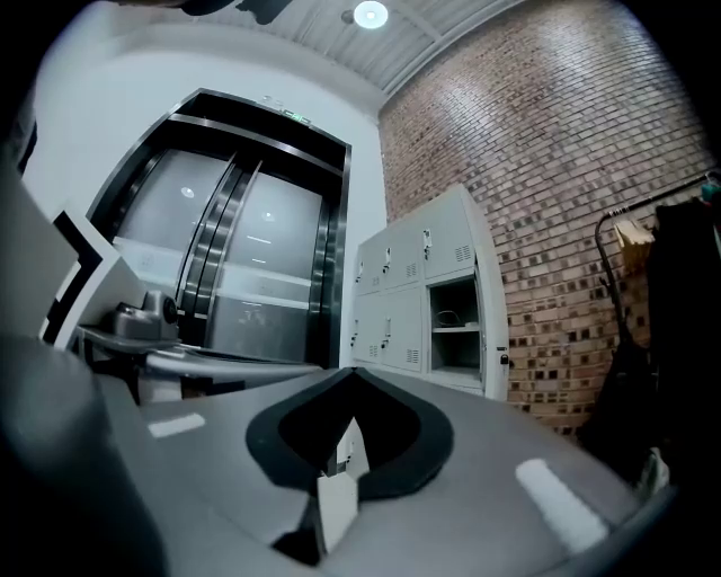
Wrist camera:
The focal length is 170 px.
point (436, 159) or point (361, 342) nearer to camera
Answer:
point (361, 342)
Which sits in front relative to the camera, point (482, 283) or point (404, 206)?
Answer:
point (482, 283)
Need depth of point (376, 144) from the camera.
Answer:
around 2.20 metres
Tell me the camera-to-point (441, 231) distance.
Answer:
around 0.79 metres
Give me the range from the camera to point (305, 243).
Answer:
around 1.40 metres
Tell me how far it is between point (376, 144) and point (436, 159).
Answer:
around 1.36 metres
